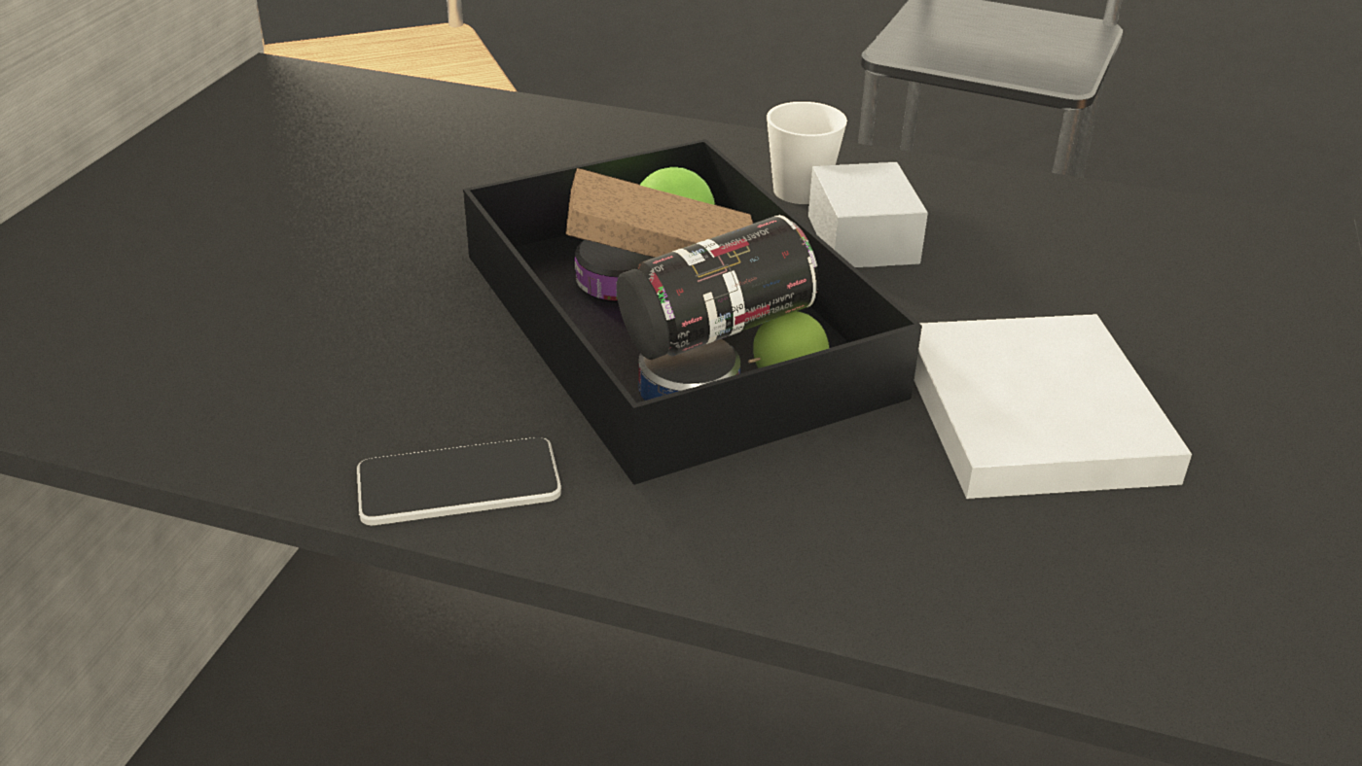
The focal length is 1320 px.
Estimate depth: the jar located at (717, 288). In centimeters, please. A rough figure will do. It's 103 centimetres away.
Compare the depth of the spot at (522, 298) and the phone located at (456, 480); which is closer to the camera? It's the phone located at (456, 480).
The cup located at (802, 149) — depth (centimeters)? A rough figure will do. The depth is 135 centimetres.
